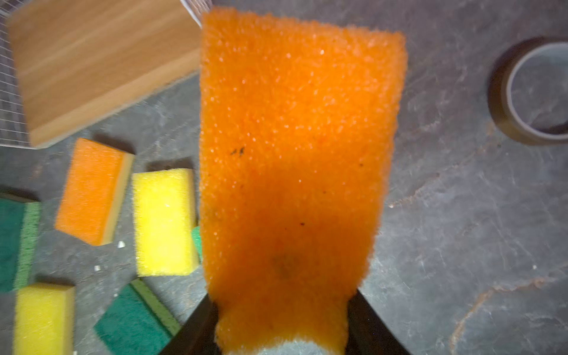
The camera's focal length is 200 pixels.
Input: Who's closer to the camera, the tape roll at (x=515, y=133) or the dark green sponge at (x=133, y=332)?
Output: Checking the tape roll at (x=515, y=133) against the dark green sponge at (x=133, y=332), the one with less depth is the tape roll.
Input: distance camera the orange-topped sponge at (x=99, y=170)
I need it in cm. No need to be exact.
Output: The orange-topped sponge at (x=99, y=170) has a depth from the camera of 25 cm.
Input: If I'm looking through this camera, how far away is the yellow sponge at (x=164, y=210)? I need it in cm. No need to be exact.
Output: The estimated depth of the yellow sponge at (x=164, y=210) from the camera is 23 cm.
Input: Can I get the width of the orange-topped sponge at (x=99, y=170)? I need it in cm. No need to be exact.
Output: Measured across, the orange-topped sponge at (x=99, y=170) comes to 7 cm.
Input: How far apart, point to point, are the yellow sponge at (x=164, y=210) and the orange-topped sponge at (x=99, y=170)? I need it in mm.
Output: Between the yellow sponge at (x=164, y=210) and the orange-topped sponge at (x=99, y=170), the distance is 103 mm.
